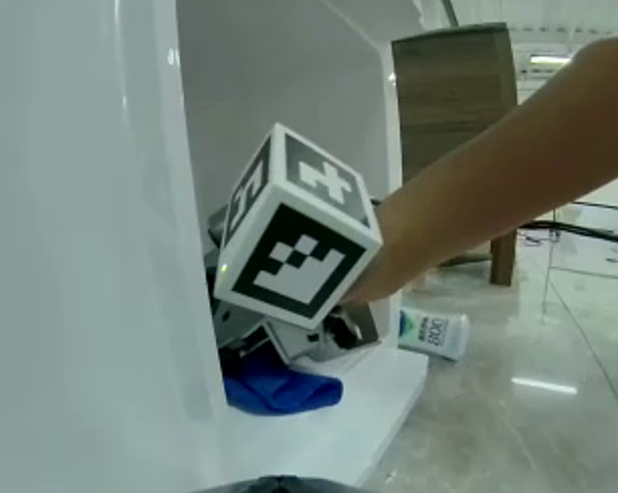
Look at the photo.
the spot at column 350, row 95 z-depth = 31.6cm.
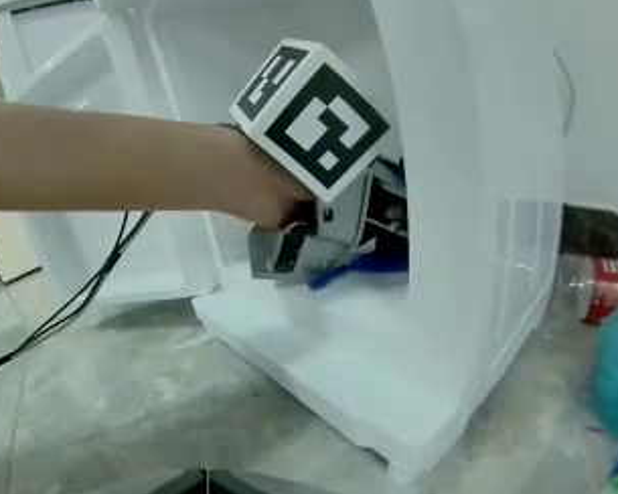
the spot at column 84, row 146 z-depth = 13.9cm.
